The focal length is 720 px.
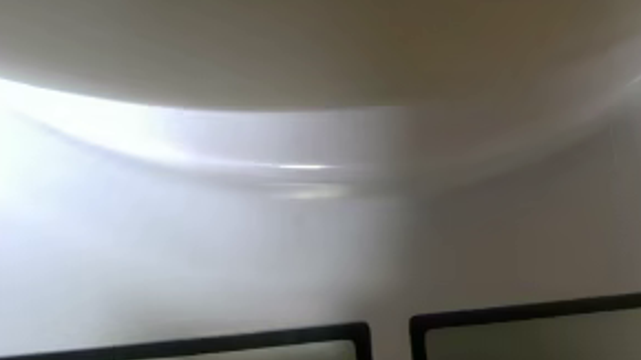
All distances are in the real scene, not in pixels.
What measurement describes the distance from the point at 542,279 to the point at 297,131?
3.9cm

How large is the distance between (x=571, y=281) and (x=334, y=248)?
0.032 meters

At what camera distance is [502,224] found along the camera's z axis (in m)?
0.095

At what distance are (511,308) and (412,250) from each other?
0.050 ft

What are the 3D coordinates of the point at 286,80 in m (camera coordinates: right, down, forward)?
(-0.004, -0.013, 0.099)

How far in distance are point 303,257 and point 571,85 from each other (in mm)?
44

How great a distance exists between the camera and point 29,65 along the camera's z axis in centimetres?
10.4

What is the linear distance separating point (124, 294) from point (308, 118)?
0.033m

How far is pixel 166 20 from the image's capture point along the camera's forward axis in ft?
0.319

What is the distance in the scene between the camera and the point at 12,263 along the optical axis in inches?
4.01

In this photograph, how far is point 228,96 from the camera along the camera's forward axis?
0.100 meters

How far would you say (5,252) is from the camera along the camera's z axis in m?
0.102

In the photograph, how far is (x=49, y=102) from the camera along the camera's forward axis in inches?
4.14

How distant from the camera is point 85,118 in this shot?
104 millimetres

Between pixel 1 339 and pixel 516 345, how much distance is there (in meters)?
0.066

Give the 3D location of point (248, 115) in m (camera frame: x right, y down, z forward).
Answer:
(-0.009, -0.008, 0.101)

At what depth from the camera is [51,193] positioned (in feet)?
0.339

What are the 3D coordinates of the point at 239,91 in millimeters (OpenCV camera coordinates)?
(-10, -12, 100)
